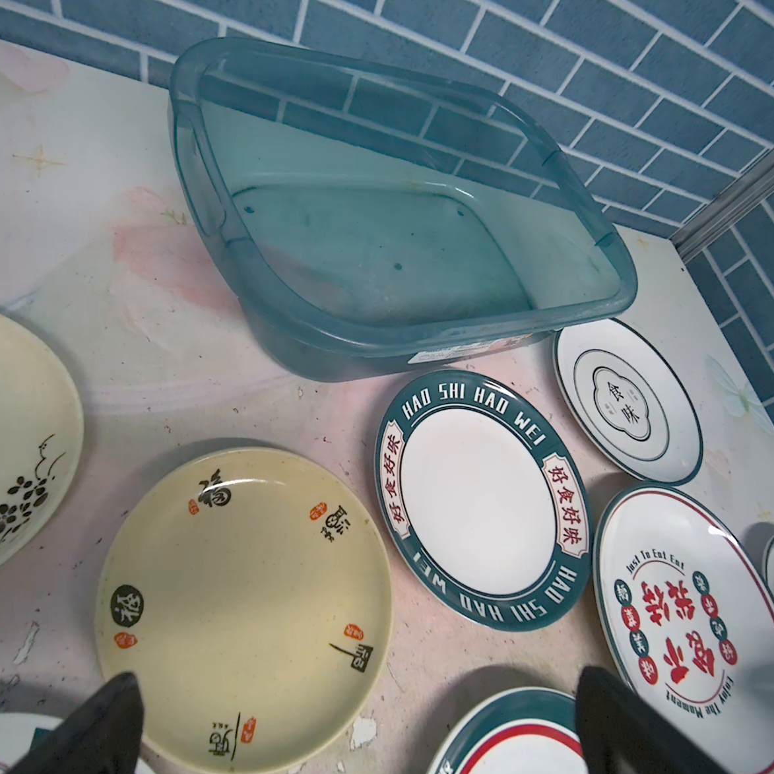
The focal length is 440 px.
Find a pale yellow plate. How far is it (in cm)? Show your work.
Location: (244, 592)
Edges: (96, 611), (391, 611)
Apparent size = 391 − 96 = 295 px
Real size ≈ 15.0 cm
Distance from the camera = focal length × real size / apparent size = 440 × 15.0 / 295 = 22.4 cm
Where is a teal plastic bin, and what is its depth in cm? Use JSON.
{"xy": [406, 232], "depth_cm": 42.6}
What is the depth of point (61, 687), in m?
0.199
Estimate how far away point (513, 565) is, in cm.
31.4
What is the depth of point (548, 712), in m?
0.270
